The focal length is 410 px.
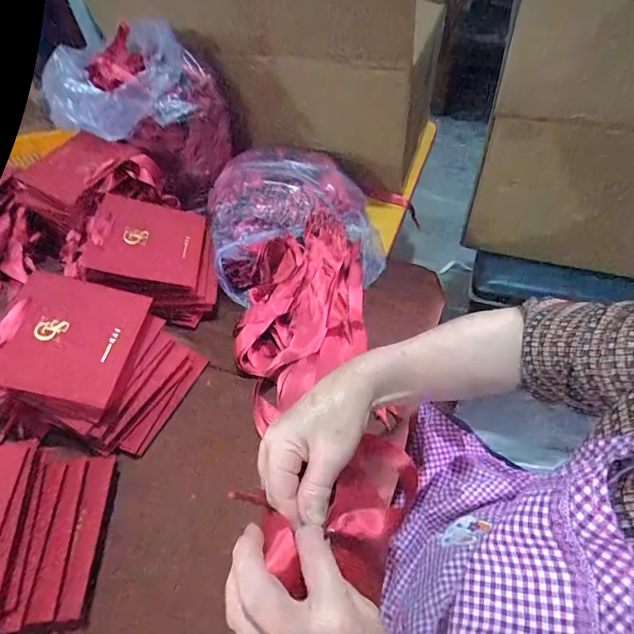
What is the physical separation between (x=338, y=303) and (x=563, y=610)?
0.40 meters

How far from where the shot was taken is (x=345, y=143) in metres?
1.20

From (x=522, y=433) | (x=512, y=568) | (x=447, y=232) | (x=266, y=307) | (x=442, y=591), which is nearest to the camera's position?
(x=512, y=568)

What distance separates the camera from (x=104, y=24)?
954 mm

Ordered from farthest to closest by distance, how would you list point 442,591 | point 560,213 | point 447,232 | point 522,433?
point 447,232 → point 522,433 → point 560,213 → point 442,591

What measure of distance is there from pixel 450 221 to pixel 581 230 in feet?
2.51

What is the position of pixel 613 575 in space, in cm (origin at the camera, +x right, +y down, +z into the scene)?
(15.6, 13.6, 21.5)

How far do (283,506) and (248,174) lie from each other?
0.52 meters

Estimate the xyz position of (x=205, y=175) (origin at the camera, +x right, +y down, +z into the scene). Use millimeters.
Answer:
(-206, -261, 752)

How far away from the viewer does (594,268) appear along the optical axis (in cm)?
66.7

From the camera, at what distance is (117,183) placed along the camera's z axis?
0.62m

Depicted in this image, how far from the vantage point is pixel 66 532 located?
40.2 centimetres

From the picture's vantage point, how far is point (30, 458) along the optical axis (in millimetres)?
401

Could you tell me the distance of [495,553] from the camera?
0.26 meters

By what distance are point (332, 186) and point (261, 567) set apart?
0.56m

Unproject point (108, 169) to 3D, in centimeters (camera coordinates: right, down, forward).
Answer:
(-31.5, -22.4, 61.7)

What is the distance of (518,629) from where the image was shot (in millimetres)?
232

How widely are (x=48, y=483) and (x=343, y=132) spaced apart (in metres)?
1.04

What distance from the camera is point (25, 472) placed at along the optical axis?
0.39 metres

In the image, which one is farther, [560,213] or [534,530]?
[560,213]

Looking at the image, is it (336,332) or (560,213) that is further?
(560,213)

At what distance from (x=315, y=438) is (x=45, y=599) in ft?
0.97
